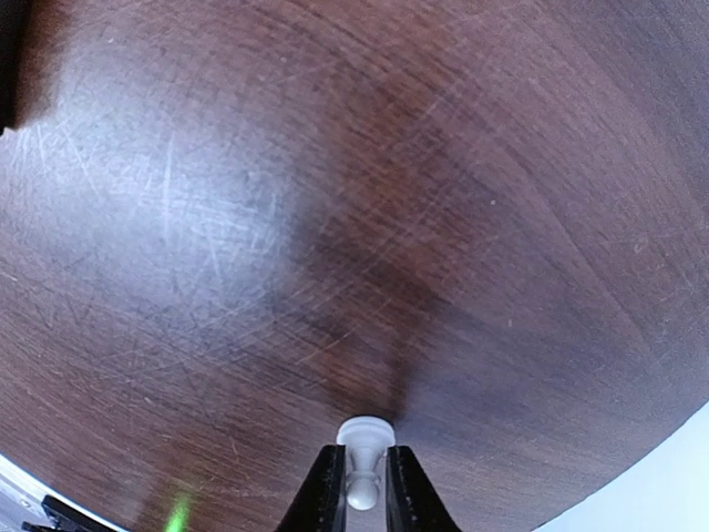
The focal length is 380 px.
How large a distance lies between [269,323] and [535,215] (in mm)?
60

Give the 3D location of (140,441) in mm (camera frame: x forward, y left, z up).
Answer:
(112, 81, -65)

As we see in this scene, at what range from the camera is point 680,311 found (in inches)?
3.10

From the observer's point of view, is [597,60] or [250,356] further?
[250,356]

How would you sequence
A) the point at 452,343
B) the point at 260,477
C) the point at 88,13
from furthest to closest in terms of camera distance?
1. the point at 260,477
2. the point at 452,343
3. the point at 88,13

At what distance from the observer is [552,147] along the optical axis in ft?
0.201

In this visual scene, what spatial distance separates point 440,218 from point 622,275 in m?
0.048

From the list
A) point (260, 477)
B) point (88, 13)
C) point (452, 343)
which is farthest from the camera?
point (260, 477)

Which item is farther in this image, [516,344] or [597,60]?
[516,344]

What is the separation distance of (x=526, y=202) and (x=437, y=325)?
0.032 metres

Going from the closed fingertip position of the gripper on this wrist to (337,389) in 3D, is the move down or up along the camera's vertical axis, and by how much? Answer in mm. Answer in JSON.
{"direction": "up", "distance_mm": 23}

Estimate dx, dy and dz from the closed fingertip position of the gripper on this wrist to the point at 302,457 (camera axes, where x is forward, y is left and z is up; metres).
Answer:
(0.015, 0.020, -0.006)

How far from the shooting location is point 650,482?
119 mm

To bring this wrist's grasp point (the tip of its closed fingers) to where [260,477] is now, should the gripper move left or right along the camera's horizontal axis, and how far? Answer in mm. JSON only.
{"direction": "left", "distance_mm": 37}

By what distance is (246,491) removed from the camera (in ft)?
0.401

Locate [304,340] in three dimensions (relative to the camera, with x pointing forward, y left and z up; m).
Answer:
(0.084, 0.013, -0.017)

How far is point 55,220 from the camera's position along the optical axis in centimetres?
7.0

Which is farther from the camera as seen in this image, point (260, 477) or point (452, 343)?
point (260, 477)

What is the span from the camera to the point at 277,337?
8.3cm

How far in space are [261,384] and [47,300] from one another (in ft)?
0.226

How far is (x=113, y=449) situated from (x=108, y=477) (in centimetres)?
3.8

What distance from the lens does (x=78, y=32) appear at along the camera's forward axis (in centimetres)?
5.0

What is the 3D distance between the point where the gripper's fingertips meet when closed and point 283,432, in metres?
0.026

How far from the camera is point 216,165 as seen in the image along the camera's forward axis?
65mm

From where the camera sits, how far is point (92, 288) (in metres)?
0.079

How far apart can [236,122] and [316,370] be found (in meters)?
0.059

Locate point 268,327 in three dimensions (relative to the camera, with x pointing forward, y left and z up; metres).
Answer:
(0.082, 0.020, -0.014)
